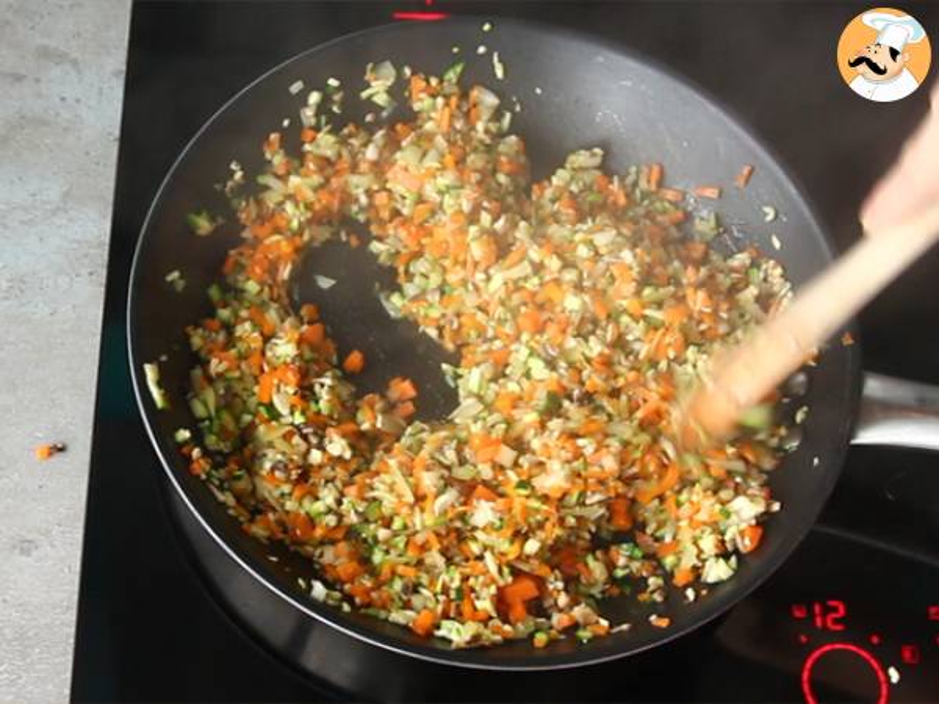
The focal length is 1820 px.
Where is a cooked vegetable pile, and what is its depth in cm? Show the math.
Pixel: (525, 377)
Endpoints: (229, 190), (736, 556)
Size in pixels = sqrt((736 - 229)^2 + (556 - 190)^2) = 625 px
Real size: about 24.6 cm
Distance = focal length * real size / size in pixels = 1820 * 24.6 / 625 = 71.6 cm
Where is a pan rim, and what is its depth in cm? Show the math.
Pixel: (476, 654)
Endpoints: (151, 216), (814, 523)
Size in pixels = sqrt((814 - 151)^2 + (523 - 216)^2) = 731 px
Real size: about 25.3 cm
Distance = focal length * real size / size in pixels = 1820 * 25.3 / 731 = 63.0 cm
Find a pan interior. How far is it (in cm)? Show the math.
Pixel: (548, 125)
Endpoints: (147, 232), (855, 351)
Size in pixels = sqrt((855 - 147)^2 + (351 - 232)^2) = 718 px
Real size: about 29.2 cm
Distance = focal length * real size / size in pixels = 1820 * 29.2 / 718 = 74.0 cm
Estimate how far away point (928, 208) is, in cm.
74.4
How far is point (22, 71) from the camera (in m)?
0.783
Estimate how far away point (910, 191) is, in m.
0.753
